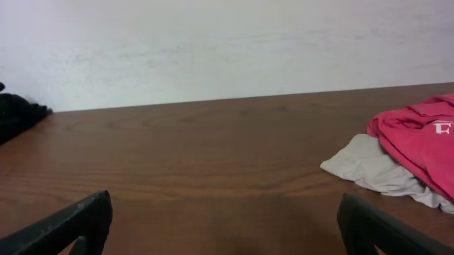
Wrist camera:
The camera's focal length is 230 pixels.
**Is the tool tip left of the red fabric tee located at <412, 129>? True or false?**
True.

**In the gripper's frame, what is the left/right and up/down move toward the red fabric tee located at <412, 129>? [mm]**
270 right, 70 down

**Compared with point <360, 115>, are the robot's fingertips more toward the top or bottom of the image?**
Bottom.

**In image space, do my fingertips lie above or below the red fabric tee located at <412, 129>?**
Below.

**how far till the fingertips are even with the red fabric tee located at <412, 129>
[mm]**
228

